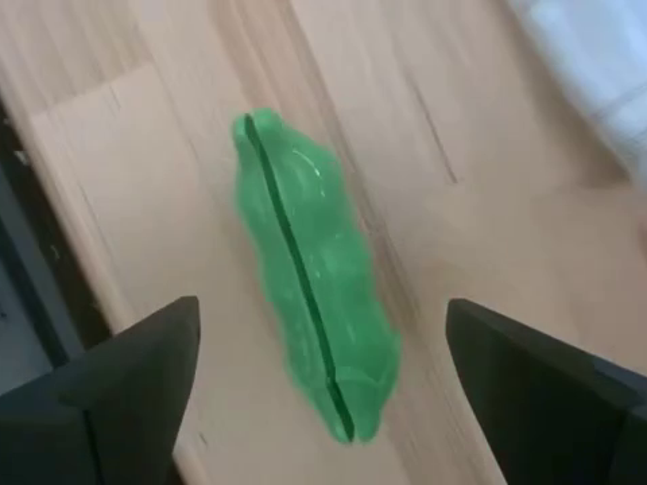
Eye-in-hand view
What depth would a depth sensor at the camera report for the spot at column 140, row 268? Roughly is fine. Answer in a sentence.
That's 138 mm.
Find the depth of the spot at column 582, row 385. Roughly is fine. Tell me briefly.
Approximately 70 mm.
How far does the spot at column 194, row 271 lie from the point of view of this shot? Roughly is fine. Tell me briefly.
Looks like 139 mm.
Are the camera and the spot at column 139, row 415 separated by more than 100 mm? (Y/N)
N.
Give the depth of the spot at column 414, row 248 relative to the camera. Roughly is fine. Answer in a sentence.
It's about 142 mm away.
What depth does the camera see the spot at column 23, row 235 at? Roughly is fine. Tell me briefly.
Approximately 131 mm.
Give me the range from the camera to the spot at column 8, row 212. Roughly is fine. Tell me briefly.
Estimated at 130 mm.
